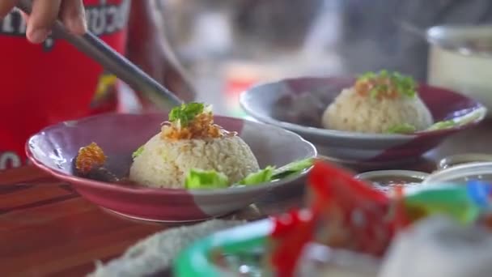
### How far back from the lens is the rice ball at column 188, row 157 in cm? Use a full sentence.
The rice ball at column 188, row 157 appears at a camera distance of 90.3 centimetres.

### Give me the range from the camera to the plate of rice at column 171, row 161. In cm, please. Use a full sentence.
The plate of rice at column 171, row 161 is at a depth of 90.1 centimetres.

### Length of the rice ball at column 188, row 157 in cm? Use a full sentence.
The actual length of the rice ball at column 188, row 157 is close to 9.9 centimetres.

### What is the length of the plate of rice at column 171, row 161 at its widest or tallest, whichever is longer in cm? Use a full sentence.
The real-world length of the plate of rice at column 171, row 161 comes to approximately 22.6 centimetres.

